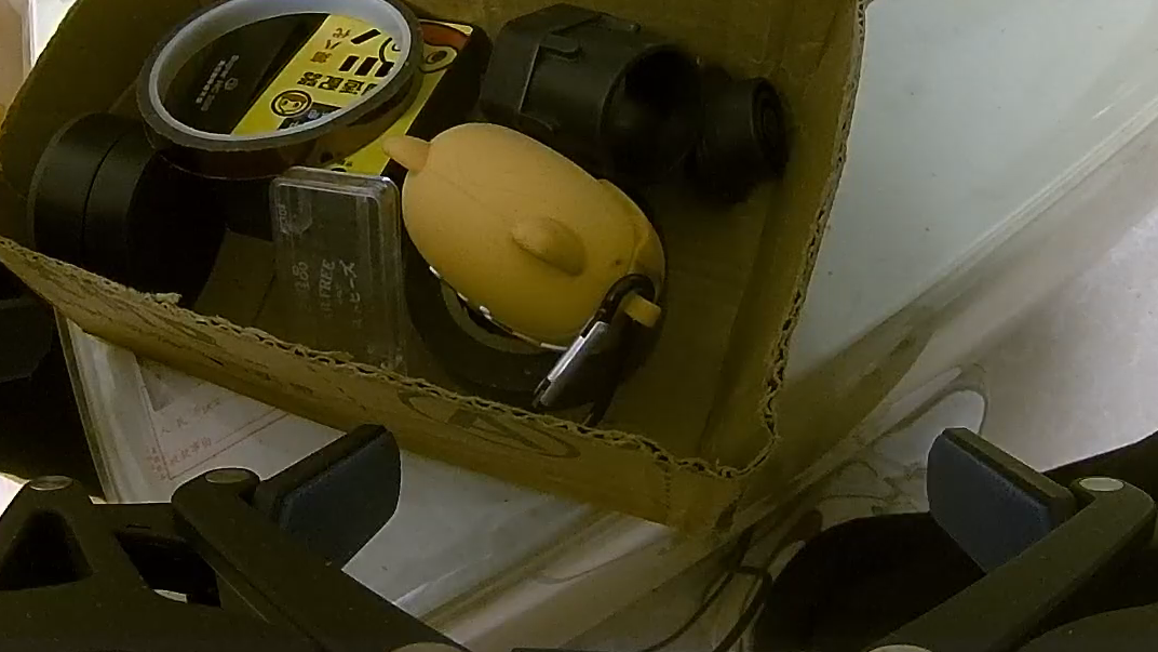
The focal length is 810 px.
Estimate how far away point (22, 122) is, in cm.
18.3
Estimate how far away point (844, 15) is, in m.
0.200
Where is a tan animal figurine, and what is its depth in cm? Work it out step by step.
Position in the image: (506, 216)
Opposite edges: (472, 305), (561, 154)
Apparent size = sqrt((561 - 472)^2 + (305 - 154)^2) = 175 px
True size ≈ 3.9 cm
Distance = focal length * true size / apparent size = 810 * 3.9 / 175 = 18.1 cm
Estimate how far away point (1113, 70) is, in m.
0.291
